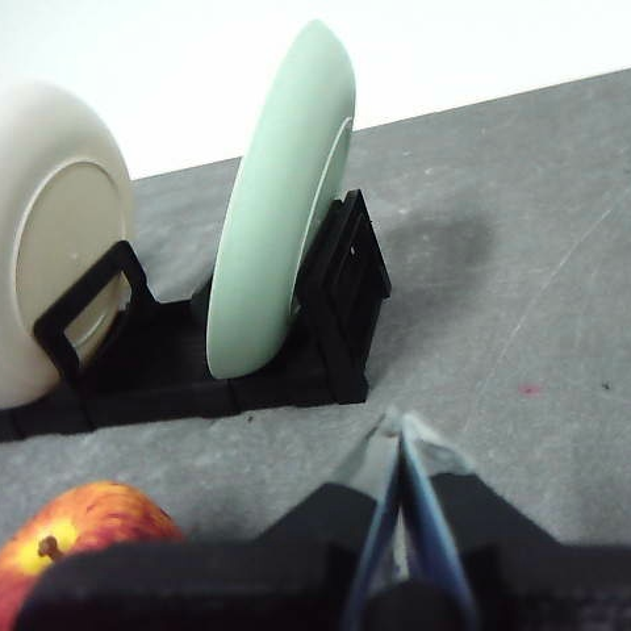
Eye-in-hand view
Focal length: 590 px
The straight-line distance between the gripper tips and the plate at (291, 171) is 6.0 in.
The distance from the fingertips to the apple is 5.8 in.
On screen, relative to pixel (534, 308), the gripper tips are lower.
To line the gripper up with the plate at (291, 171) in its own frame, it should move 1.8 in left and 1.5 in up.
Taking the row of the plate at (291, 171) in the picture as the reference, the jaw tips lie below it.
